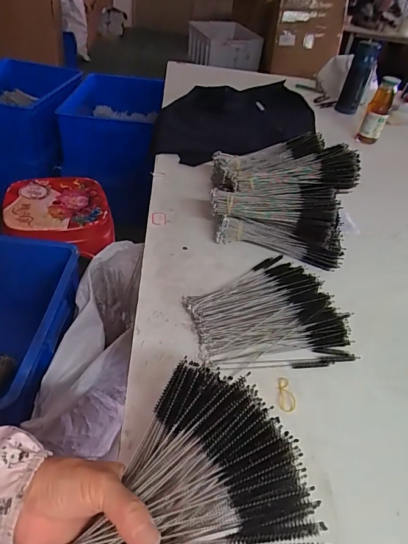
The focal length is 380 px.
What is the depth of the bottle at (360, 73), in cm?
117.0
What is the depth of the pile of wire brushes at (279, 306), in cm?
52.3
